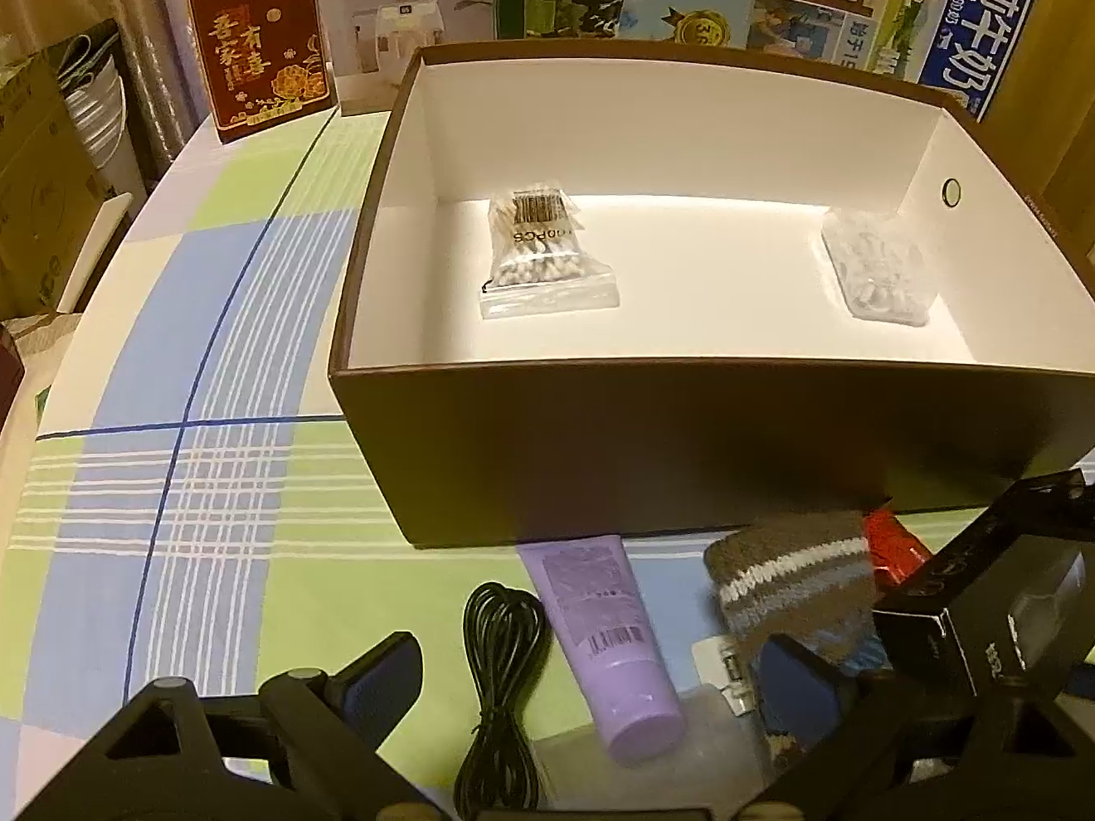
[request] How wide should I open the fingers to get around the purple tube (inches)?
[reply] It measures about 1.2 inches.
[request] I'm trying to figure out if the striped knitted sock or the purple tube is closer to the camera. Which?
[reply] The striped knitted sock is nearer.
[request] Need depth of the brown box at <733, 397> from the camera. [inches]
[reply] Somewhere near 7.1 inches.
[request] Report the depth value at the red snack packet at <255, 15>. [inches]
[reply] 12.7 inches or so.
